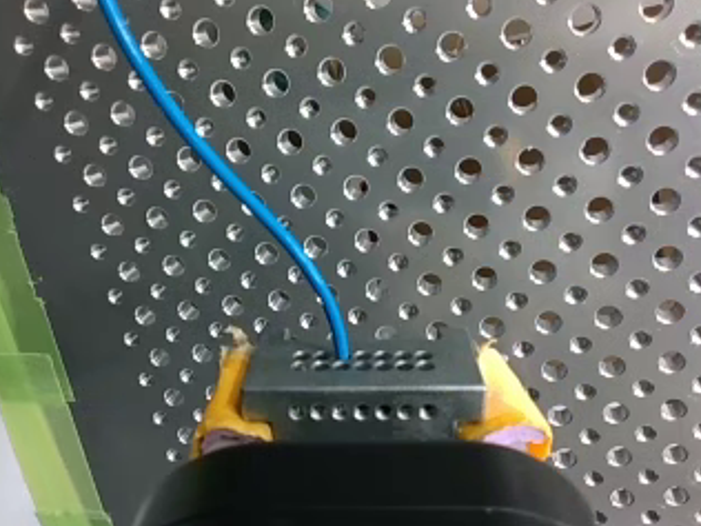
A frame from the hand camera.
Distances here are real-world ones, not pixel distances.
Straight-line distance, the spot at pixel <234, 271> to the spot at pixel <309, 185>: 5 centimeters.
In this photo, of the spot at pixel <575, 69> and the spot at pixel <234, 271>, the more distant one is the spot at pixel <234, 271>.
The vector from the spot at pixel <493, 56> to the spot at pixel <480, 178> has a length of 4 centimeters.
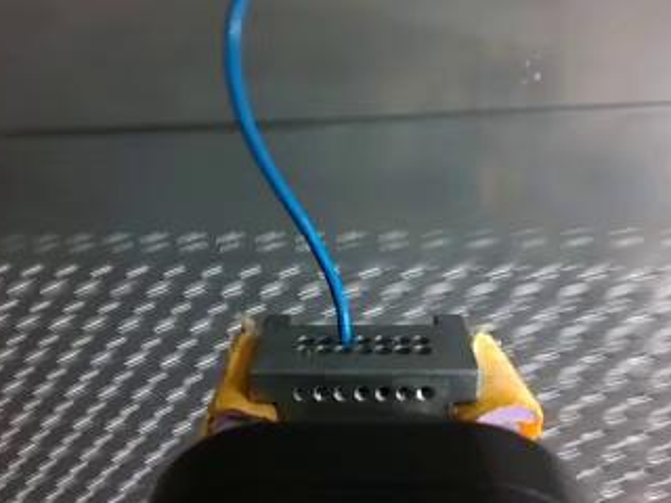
Straight-line distance, the spot at pixel <315, 378> to the spot at pixel <592, 455>: 24 centimeters.
In this photo, of the spot at pixel <315, 378> and the spot at pixel <592, 455>, the more distant one is the spot at pixel <592, 455>.
The vector from the spot at pixel <630, 376> to the spot at pixel <594, 112> has a length of 12 centimeters.
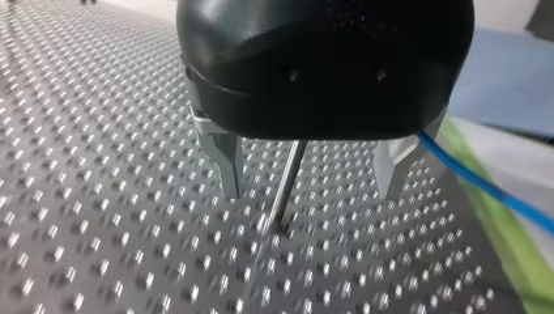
Straight-line distance, the spot at pixel <162, 251> to the spot at pixel <33, 144>: 12 centimeters.
In this photo, of the spot at pixel <162, 251> and the spot at pixel <393, 206>, the more distant one is the spot at pixel <393, 206>.
The vector from the spot at pixel <393, 206> to the spot at pixel <11, 141> has a length of 25 centimeters.
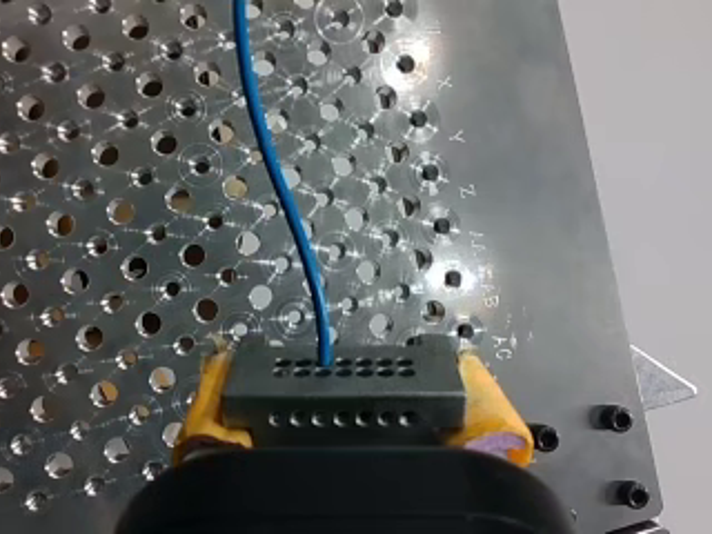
Straight-line distance, the spot at pixel <310, 426> to the spot at pixel <552, 78>: 19 centimeters.
In this photo, of the spot at pixel <310, 426> and the spot at pixel <219, 312>, the more distant one is the spot at pixel <219, 312>.
The vector from the spot at pixel <219, 312> to the spot at pixel <83, 492> has a length of 8 centimeters.
